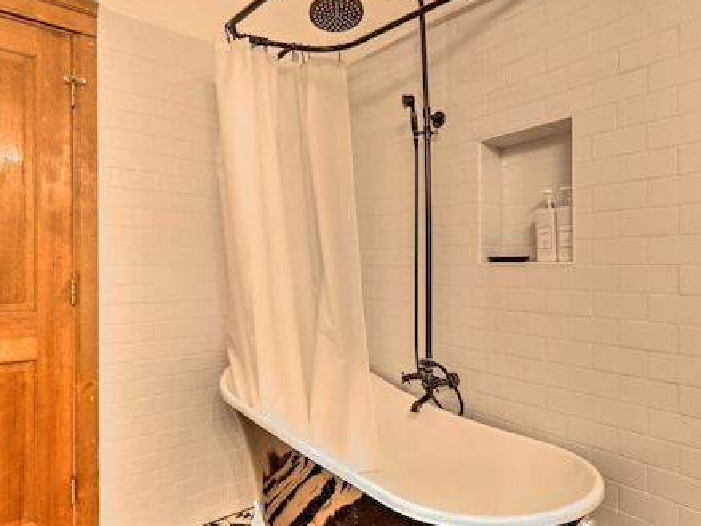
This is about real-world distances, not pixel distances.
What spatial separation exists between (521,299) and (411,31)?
1.28 metres

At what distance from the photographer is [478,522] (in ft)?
3.52

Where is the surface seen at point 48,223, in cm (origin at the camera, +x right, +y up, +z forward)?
(-116, 15, 200)

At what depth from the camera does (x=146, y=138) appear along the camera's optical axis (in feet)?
7.30

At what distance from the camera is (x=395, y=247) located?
227 cm

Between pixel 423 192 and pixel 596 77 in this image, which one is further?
pixel 423 192

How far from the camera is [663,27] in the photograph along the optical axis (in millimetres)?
1321

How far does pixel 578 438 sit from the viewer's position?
153cm

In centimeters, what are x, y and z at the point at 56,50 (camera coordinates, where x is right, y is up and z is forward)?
(-114, 83, 203)

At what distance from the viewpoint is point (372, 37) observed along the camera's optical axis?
2.18 m

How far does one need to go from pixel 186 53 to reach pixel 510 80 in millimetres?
1477

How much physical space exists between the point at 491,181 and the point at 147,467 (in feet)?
6.25

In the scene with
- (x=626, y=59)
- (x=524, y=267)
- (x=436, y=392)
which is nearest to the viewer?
(x=626, y=59)

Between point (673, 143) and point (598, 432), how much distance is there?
2.89ft

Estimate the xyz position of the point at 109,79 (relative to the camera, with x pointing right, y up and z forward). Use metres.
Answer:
(-0.99, 0.76, 2.13)

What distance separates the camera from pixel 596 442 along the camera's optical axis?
1484 mm

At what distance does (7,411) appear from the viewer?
193 cm

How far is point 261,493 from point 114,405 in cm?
78

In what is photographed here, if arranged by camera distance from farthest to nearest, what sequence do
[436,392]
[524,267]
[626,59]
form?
[436,392] > [524,267] > [626,59]

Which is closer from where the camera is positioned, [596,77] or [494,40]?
[596,77]

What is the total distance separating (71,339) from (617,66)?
219cm

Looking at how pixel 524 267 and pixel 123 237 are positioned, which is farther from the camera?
pixel 123 237

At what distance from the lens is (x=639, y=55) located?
54.0 inches
